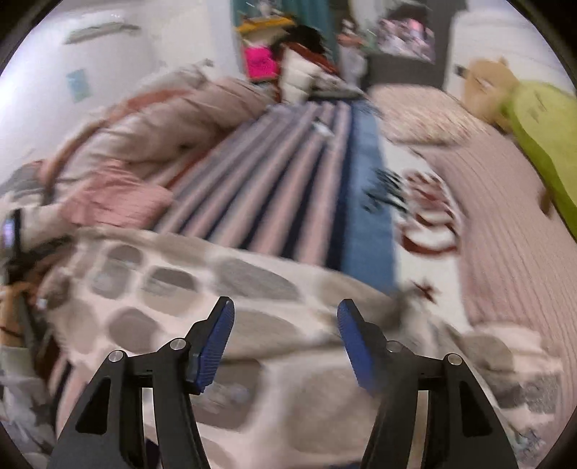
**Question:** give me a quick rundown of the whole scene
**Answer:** A bed or similar soft surface is covered with layered bedding, including a cream cloth with grey dots and a striped cloth in navy, pink and white. Cushions and a tan plush toy sit toward the back right, with rumpled fabric piled on the left. Two dark gripper fingers reach in from the bottom edge.

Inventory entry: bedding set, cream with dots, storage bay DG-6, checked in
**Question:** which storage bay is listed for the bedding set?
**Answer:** The bedding set is listed in storage bay DG-6.

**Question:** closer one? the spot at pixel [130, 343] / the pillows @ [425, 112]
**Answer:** The spot at pixel [130, 343]

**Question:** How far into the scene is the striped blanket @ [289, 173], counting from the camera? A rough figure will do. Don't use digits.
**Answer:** Eighteen inches

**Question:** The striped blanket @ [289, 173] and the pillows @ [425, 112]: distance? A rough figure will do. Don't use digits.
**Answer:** Eighteen inches

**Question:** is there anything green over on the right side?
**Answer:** Yes, there's a green cushion-like item at the right edge.

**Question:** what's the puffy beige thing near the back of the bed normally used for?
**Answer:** It looks like a pillow, which is normally used to rest your head on.

